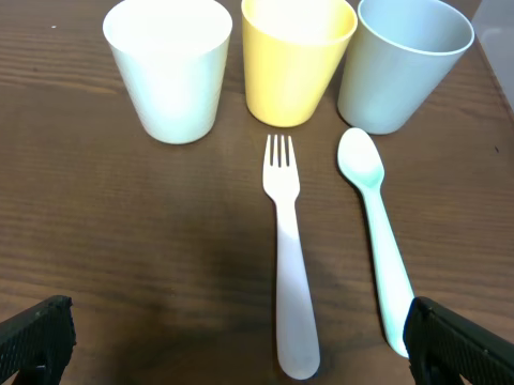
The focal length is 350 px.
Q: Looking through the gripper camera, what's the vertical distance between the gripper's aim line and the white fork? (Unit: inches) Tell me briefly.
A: A correction of 3.0 inches down.
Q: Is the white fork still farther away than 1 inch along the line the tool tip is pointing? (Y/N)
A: Y
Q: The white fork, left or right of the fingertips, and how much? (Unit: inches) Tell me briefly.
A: 1.3 inches right to line up with the white fork.
